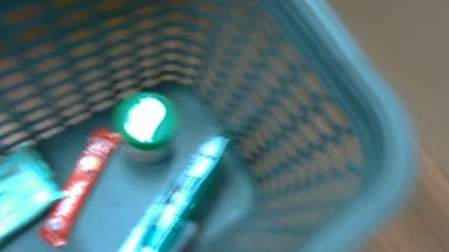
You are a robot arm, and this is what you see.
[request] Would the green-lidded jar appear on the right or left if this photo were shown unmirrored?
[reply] left
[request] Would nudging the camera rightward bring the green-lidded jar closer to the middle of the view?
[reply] no
